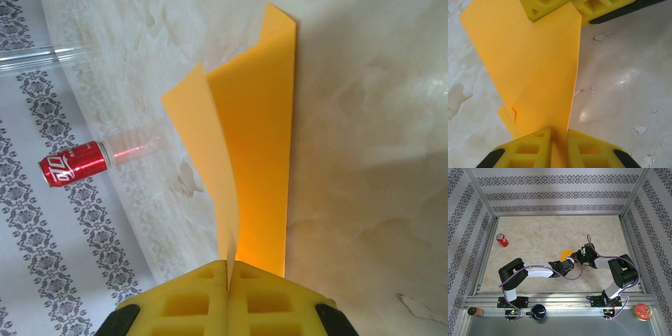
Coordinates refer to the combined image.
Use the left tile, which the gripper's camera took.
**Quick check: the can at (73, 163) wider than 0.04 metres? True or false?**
true

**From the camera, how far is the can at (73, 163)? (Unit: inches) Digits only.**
20.2

